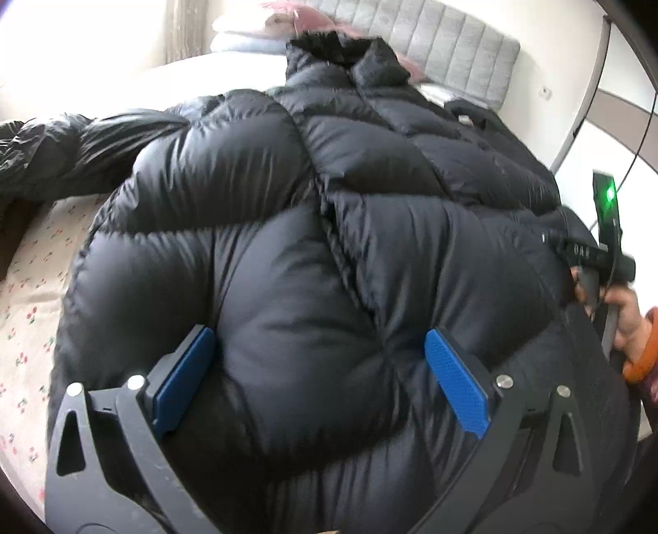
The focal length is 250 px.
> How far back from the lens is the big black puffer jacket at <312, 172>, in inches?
7.1 in
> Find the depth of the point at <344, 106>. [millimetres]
270 mm
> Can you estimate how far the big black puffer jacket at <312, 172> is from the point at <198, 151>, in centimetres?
9.0 cm
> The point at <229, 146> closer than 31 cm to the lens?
Yes
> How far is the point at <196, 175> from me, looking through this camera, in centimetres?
15.4 cm
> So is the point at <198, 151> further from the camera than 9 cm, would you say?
Yes
